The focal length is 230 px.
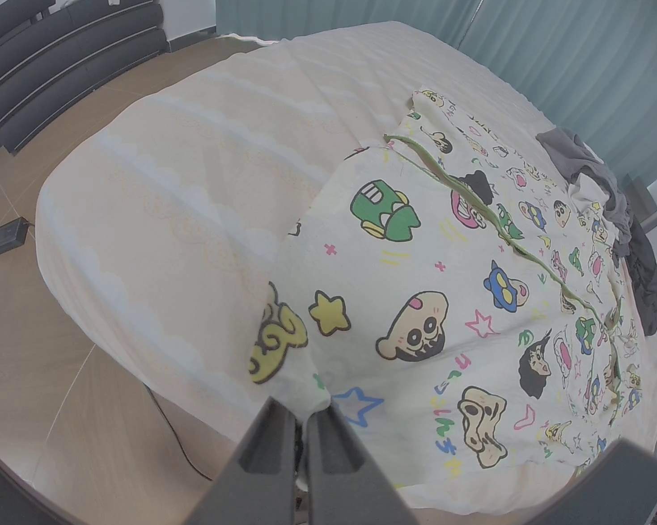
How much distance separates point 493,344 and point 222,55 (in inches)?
73.09

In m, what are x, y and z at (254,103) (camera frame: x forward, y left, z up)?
(0.194, 0.070, 0.158)

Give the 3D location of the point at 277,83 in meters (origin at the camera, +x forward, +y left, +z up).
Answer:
(0.224, 0.053, 0.209)

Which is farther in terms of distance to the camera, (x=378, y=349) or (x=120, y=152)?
(x=120, y=152)

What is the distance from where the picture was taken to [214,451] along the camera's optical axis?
0.381m

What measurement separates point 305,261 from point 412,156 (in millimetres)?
150

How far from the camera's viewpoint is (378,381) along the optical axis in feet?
0.334

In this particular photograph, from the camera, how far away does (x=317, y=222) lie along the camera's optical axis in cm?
12.5

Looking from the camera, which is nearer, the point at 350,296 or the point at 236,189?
the point at 350,296

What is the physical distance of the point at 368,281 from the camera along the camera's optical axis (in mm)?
118

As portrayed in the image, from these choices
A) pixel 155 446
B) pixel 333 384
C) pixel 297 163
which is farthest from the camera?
pixel 155 446

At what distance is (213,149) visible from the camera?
0.509ft

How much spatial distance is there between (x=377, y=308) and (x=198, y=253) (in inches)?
4.04

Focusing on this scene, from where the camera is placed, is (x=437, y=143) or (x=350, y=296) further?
(x=437, y=143)

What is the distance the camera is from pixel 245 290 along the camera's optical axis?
4.72 inches

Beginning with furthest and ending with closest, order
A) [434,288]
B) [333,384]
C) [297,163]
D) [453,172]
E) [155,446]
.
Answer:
[155,446]
[453,172]
[297,163]
[434,288]
[333,384]

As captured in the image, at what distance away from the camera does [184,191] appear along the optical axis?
0.438 ft

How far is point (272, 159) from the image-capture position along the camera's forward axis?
165 millimetres

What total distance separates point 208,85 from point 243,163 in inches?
5.94

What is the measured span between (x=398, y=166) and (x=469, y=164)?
0.336 ft

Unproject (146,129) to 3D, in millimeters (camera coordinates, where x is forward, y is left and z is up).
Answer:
(150, 158, 120)

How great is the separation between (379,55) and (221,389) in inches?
22.84

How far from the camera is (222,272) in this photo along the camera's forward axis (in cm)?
12.0
